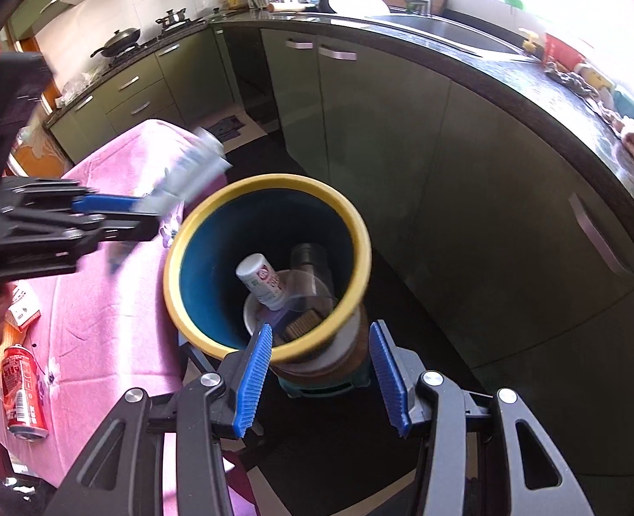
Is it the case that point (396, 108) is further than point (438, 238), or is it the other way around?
point (438, 238)

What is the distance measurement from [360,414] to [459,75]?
880 millimetres

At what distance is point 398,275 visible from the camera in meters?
0.86

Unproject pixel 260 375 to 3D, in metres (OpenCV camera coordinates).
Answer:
(-0.022, 0.046, 0.095)

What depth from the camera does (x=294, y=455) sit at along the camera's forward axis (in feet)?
2.19

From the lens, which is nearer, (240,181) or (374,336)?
(374,336)

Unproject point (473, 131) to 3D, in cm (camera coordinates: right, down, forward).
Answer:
(23.8, -19.6, 31.8)

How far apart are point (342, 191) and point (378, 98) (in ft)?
1.50

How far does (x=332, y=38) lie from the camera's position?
447mm

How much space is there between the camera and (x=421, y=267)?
691 millimetres

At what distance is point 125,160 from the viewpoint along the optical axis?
327mm

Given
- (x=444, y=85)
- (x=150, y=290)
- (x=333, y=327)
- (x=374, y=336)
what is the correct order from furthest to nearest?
(x=444, y=85) > (x=150, y=290) > (x=333, y=327) > (x=374, y=336)

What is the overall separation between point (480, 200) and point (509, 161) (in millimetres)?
104

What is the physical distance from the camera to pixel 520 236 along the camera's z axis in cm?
33.1

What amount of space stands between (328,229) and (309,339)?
15.8 centimetres

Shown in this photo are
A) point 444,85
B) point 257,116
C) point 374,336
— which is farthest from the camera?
point 257,116

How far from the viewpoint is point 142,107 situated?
4.154ft

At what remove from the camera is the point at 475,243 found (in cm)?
44.6

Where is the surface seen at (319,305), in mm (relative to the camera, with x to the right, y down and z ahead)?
(3, 66, 365)

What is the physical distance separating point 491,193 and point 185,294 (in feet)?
1.52

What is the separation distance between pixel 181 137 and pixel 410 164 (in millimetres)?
458

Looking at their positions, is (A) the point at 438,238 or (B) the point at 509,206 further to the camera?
(A) the point at 438,238

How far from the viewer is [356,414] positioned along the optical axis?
2.372ft
